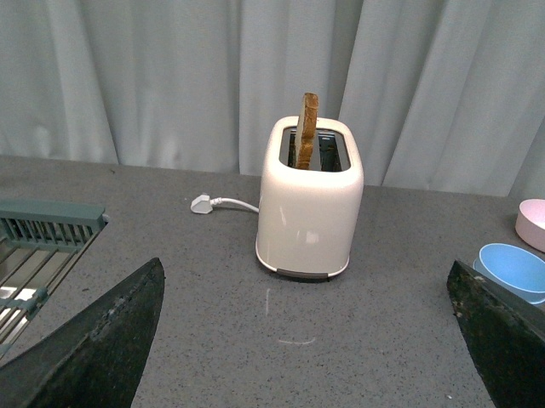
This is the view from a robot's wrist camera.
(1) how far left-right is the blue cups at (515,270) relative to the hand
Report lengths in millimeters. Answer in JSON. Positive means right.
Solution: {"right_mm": 301}
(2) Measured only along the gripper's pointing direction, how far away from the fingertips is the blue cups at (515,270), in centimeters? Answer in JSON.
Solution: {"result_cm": 25.4}
